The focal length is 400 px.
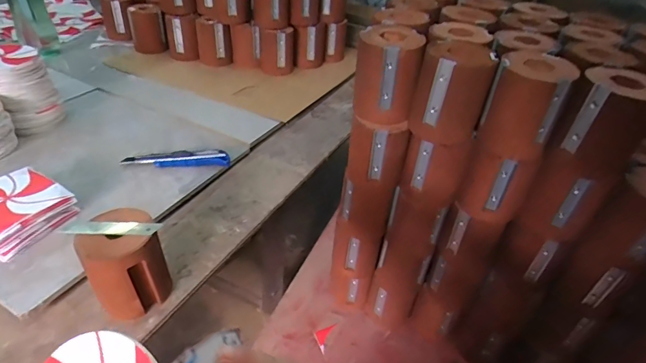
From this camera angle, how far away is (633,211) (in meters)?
0.441

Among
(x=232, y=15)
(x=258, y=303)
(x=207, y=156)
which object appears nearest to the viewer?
(x=207, y=156)

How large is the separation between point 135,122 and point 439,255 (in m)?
0.588

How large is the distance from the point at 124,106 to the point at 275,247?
18.86 inches

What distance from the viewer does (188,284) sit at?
0.498 m

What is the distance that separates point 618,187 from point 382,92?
0.278 m

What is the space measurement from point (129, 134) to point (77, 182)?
0.482 ft

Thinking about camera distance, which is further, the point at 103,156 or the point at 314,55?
the point at 314,55

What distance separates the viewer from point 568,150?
45.0 centimetres

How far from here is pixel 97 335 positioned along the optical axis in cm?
21.2

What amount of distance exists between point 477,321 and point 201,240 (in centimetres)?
45.2

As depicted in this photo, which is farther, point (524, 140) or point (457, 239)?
point (457, 239)

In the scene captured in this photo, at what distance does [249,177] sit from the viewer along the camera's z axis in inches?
26.56

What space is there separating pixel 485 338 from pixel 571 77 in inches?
17.33

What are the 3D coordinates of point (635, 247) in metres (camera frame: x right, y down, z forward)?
(0.364, 0.077, 0.468)

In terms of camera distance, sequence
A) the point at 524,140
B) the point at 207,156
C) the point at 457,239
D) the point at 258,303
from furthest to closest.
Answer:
1. the point at 258,303
2. the point at 207,156
3. the point at 457,239
4. the point at 524,140

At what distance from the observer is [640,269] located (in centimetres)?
48.7

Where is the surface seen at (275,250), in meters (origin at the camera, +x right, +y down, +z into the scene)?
(-0.121, 0.175, 1.025)

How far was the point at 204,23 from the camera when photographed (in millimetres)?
932

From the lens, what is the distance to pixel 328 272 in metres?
0.778

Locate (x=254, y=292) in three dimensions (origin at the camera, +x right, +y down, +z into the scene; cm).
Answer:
(-19.1, 31.0, 112.7)

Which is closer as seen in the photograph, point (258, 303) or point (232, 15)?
point (232, 15)

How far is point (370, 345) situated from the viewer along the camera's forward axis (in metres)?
0.705
